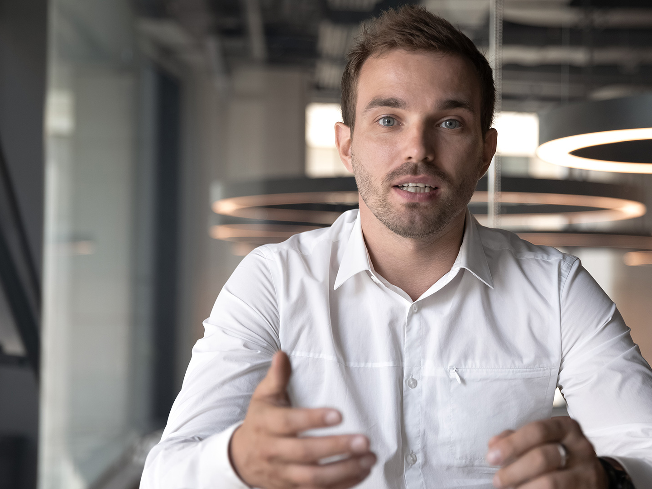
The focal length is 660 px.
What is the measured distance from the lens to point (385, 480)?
4.20ft

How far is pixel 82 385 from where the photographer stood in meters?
3.34

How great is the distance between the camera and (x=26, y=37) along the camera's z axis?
3210 millimetres

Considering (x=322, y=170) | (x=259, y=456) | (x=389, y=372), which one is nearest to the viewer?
(x=259, y=456)

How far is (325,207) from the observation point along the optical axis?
10.2ft

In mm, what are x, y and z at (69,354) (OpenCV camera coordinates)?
(-1266, 546, 3326)

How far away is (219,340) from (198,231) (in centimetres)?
200

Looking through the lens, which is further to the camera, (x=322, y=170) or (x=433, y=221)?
(x=322, y=170)

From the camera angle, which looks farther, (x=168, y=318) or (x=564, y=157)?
(x=168, y=318)

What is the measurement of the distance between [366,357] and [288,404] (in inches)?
24.1

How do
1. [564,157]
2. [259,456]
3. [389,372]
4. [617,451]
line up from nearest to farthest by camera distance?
[259,456] → [617,451] → [389,372] → [564,157]

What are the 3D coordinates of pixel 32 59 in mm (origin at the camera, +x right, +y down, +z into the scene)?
(-1396, -880, 3213)

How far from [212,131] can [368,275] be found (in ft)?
6.73

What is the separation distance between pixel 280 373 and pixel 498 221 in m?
2.67

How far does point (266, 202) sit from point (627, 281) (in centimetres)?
182

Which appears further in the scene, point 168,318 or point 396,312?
point 168,318

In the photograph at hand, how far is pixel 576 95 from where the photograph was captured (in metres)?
3.41

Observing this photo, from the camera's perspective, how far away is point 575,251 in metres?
3.27

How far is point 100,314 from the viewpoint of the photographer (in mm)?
3347

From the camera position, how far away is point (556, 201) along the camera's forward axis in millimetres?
2993

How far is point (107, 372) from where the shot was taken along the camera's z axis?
3347mm

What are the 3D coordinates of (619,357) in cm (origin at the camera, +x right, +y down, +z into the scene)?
(57, 22, 125)

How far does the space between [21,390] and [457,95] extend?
8.97 feet
